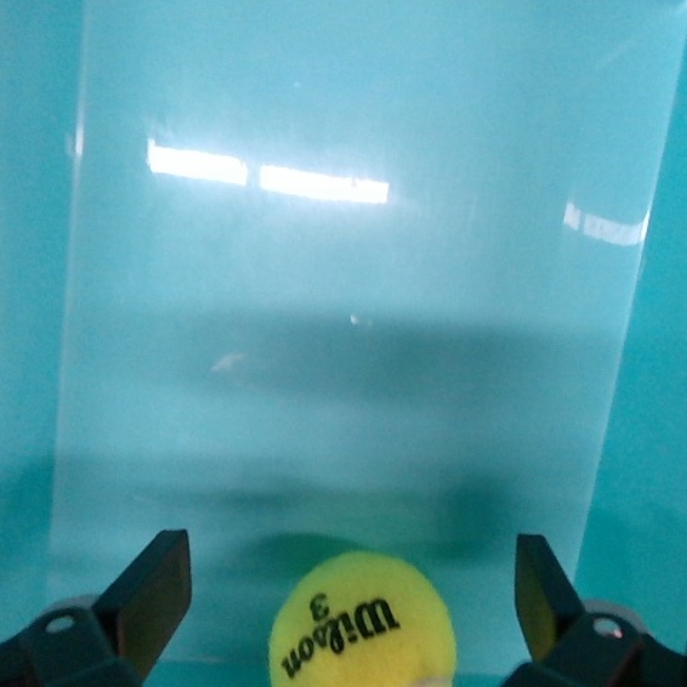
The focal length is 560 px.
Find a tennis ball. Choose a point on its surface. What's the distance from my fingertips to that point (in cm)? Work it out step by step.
Where the fingertips would meet: at (357, 547), depth ≈ 16.4 cm
Tennis ball: at (364, 621), depth ≈ 16.2 cm
Ahead = object depth − fingertip depth = 16.2 − 16.4 = -0.2 cm
Right of the fingertips ≈ 0.2 cm
Down from the fingertips ≈ 2.2 cm
Distance = √(ahead² + right² + down²) = √((-0.2)² + 0.2² + 2.2²) = 2.2 cm
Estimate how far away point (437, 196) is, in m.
0.210
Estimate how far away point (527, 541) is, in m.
0.140
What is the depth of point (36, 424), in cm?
19.4
